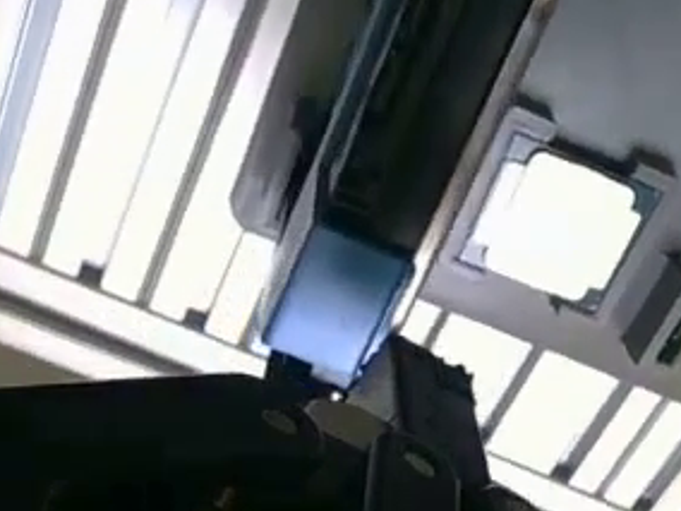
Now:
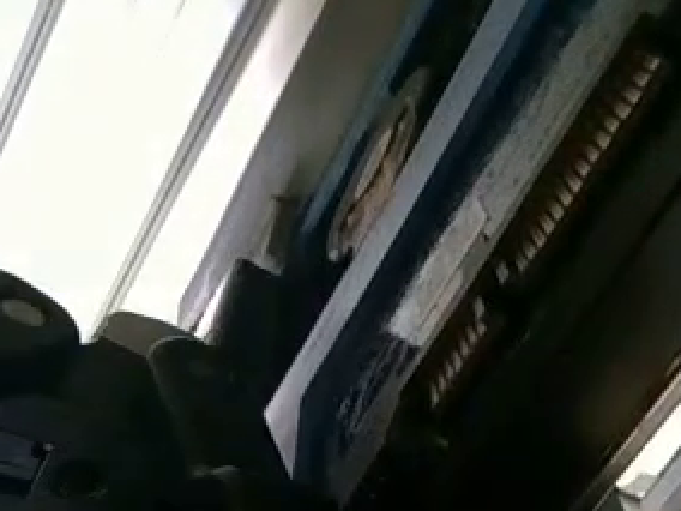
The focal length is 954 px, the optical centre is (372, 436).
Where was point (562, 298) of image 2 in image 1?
[429, 45]
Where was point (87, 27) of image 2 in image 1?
out of view
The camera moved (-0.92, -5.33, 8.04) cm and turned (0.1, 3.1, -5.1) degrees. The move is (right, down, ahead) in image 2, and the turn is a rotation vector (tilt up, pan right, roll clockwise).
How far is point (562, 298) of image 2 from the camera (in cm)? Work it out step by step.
In image 1: (429, 45)
Lens distortion: small
Without the rotation = (429, 45) rotated by (-0.1, -3.1, 5.1) degrees = (412, 52)
Shift in y = 52 - 298 = -246 px
Pixels from centre = 52 - 436 = -384 px
Depth = (focal length * move down - pixels from centre * move ahead) / shift = (954 * (-5.33) - (-384) * 8.04) / (-246) = (-5084.82 - (-3087.36)) / (-246) = -1997.46 / (-246) = 8.1 cm
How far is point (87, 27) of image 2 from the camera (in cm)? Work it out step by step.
In image 1: out of view, so can't triangulate
Depth: about 20.8 cm
